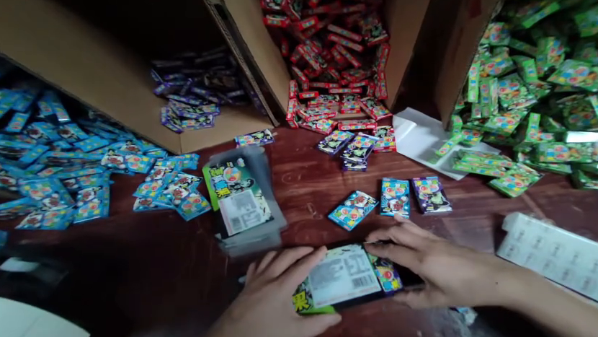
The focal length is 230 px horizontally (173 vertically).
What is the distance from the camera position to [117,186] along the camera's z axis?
0.548 meters

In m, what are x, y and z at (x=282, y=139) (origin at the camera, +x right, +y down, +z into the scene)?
(-0.037, -0.089, 0.532)

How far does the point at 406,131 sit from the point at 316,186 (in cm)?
23.8

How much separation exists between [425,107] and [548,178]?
334mm

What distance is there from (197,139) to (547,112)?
768mm

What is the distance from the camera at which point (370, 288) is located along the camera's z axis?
29.8 centimetres

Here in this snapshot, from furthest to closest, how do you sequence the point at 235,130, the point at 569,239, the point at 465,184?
the point at 235,130
the point at 465,184
the point at 569,239

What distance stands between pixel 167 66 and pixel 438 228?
796 mm

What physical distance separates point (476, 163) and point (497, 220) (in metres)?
0.126

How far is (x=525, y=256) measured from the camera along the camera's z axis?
0.309m

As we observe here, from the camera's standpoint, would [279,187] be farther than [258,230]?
Yes

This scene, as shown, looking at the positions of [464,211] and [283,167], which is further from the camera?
[283,167]

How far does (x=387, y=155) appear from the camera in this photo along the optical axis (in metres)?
0.449

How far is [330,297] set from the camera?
0.999 ft

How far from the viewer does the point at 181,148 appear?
0.573m

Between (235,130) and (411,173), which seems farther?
(235,130)

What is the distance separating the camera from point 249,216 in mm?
412

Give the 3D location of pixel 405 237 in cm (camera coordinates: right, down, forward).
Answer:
(13.0, 11.1, 27.9)

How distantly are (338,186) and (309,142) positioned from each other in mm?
154

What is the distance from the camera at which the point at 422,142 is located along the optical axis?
1.469 feet

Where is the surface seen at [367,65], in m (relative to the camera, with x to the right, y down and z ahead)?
(0.165, -0.330, 0.505)

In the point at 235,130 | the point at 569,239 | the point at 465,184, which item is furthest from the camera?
the point at 235,130

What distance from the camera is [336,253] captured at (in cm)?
33.4
